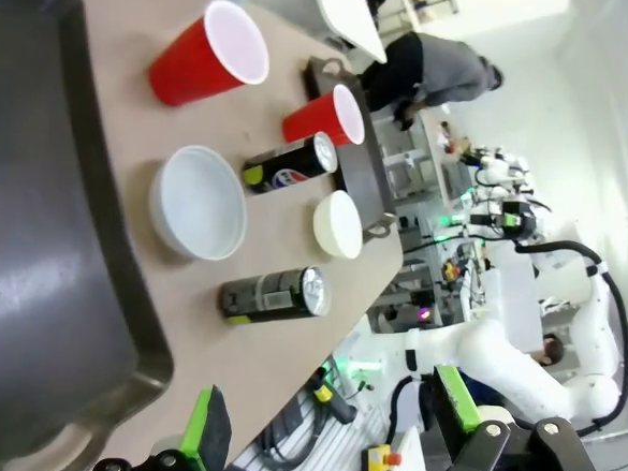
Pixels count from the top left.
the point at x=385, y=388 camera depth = 98.4 centimetres.
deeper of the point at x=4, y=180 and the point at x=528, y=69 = The point at x=528, y=69.
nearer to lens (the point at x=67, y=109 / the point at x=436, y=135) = The point at x=67, y=109.
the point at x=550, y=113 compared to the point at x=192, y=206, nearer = The point at x=192, y=206.
